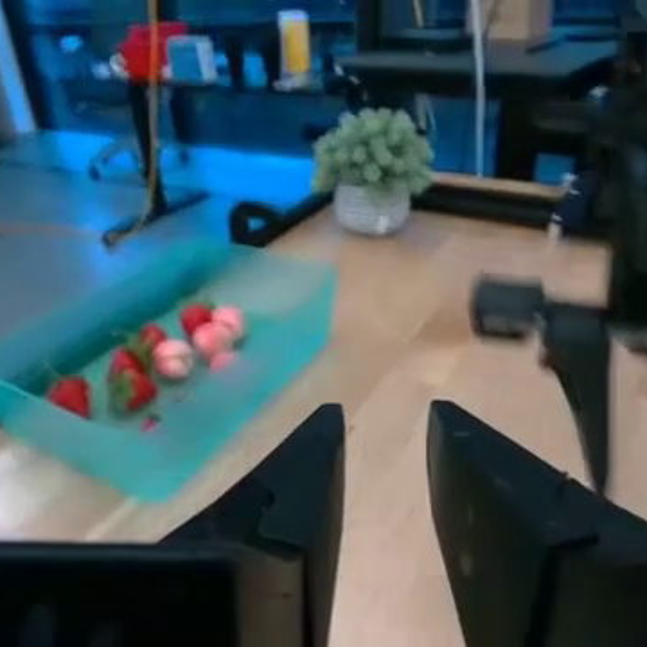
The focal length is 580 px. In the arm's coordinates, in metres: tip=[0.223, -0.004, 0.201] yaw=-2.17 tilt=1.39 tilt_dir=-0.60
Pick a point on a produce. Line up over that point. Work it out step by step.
Produce: at (173, 356)
Where the gripper would land: below the picture
Gap right in the picture ≈ -0.127 m
Gap up in the picture ≈ 0.321 m
Picture right, in the arm's axes = (cos(yaw), sin(yaw)) = (cos(-2.17), sin(-2.17)) = (-0.564, -0.826)
Picture up, in the arm's axes = (-sin(yaw), cos(yaw)) = (0.826, -0.564)
Move = gap right * picture right + gap up * picture up = -0.127 * (-0.564, -0.826) + 0.321 * (0.826, -0.564) = (0.337, -0.076) m
New position = tip + move = (0.223, -0.004) + (0.337, -0.076) = (0.560, -0.080) m
Distance to move = sqrt(0.337^2 + (-0.076)^2) = 0.345 m
Already lined up (within 0.02 m)? 0.345 >= 0.02, so no
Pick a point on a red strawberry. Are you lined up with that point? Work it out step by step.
Red strawberry: at (133, 387)
Where the gripper would land: below the picture
Gap right in the picture ≈ -0.149 m
Gap up in the picture ≈ 0.280 m
Picture right, in the arm's axes = (cos(yaw), sin(yaw)) = (cos(-2.17), sin(-2.17)) = (-0.564, -0.826)
Picture up, in the arm's axes = (-sin(yaw), cos(yaw)) = (0.826, -0.564)
Move = gap right * picture right + gap up * picture up = -0.149 * (-0.564, -0.826) + 0.280 * (0.826, -0.564) = (0.315, -0.035) m
New position = tip + move = (0.223, -0.004) + (0.315, -0.035) = (0.538, -0.039) m
Distance to move = sqrt(0.315^2 + (-0.035)^2) = 0.317 m
Lined up (within 0.02 m)? 0.317 >= 0.02, so no
